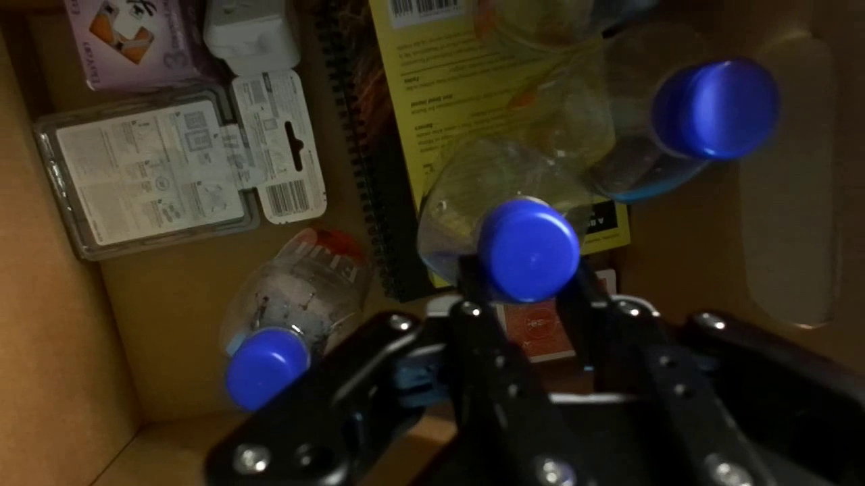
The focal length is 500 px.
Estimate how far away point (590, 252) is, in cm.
34.7
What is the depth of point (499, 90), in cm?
32.0
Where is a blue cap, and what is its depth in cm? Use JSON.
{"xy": [527, 241], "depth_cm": 14.5}
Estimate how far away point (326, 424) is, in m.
0.088
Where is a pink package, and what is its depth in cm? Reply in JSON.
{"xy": [142, 49], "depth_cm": 28.2}
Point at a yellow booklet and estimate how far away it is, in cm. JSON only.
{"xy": [455, 82], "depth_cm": 31.8}
